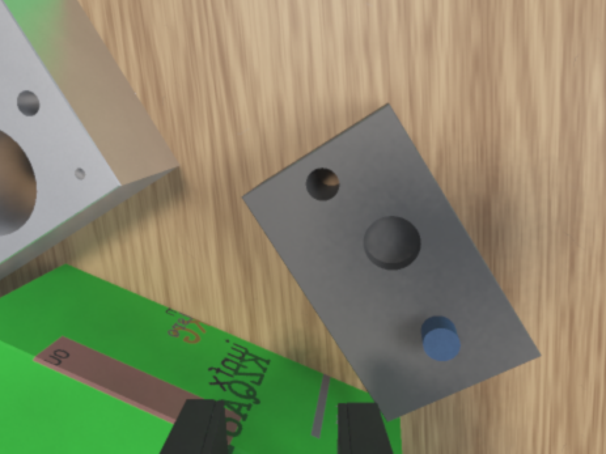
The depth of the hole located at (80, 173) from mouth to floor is 0.4 cm.
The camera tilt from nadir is 18°.
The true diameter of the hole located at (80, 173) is 0.4 cm.
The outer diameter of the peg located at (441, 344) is 1.3 cm.
